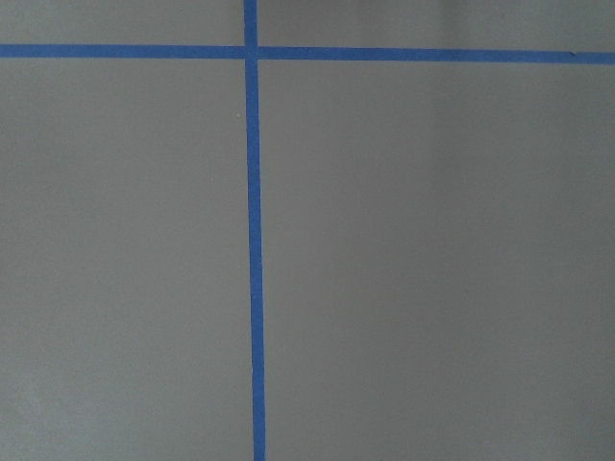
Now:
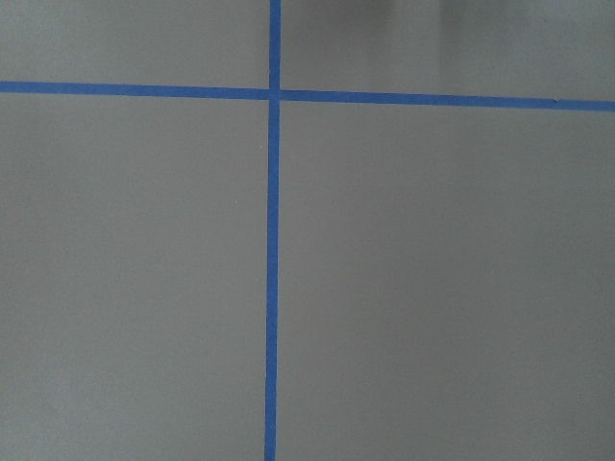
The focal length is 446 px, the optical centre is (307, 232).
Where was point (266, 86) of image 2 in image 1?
[242, 43]
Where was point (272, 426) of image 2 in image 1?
[261, 425]
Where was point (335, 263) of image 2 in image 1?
[326, 246]
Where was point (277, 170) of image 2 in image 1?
[257, 141]
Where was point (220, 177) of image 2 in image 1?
[192, 151]
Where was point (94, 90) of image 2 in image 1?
[40, 53]
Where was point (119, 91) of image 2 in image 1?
[69, 53]
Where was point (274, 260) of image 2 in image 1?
[257, 244]
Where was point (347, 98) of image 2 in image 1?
[335, 55]
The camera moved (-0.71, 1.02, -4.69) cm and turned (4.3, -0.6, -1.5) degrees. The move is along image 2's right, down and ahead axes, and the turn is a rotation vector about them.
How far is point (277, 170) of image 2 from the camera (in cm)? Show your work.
Same point in image 1: (257, 141)
Lens distortion: small
With the camera's turn undone = (257, 141) rotated by (-4.3, 0.6, 1.5) degrees = (264, 174)
Shift in x = 264 − 277 = -13 px
Pixels from centre = 264 − 307 = -43 px
Depth = (focal length × move right − pixels from centre × move ahead) ÷ shift = (446 × (-0.71) − (-43) × (-4.69)) ÷ (-13) = (-316.66 − 201.67) ÷ (-13) = -518.33 ÷ (-13) = 39.9 cm
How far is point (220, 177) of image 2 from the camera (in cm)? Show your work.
Same point in image 1: (192, 151)
Lens distortion: small
With the camera's turn undone = (192, 151) rotated by (-4.3, 0.6, 1.5) degrees = (200, 182)
Shift in x = 200 − 220 = -20 px
Pixels from centre = 200 − 307 = -107 px
Depth = (focal length × move right − pixels from centre × move ahead) ÷ shift = (446 × (-0.71) − (-107) × (-4.69)) ÷ (-20) = (-316.66 − 501.83) ÷ (-20) = -818.49 ÷ (-20) = 40.9 cm
